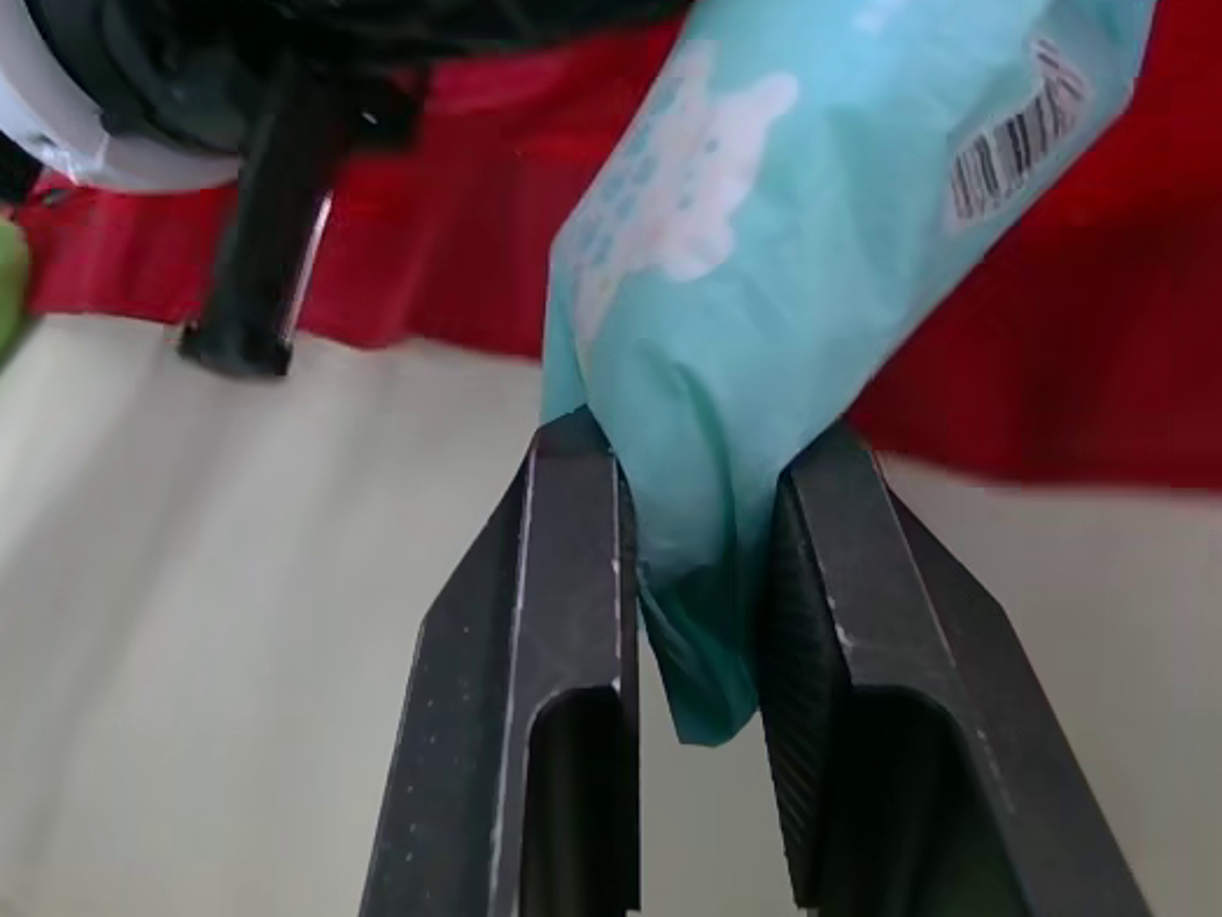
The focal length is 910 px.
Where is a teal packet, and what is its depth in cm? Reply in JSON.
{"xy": [882, 85], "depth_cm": 7.8}
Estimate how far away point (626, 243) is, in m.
0.081
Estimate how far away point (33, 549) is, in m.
0.249
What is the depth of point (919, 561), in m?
0.065
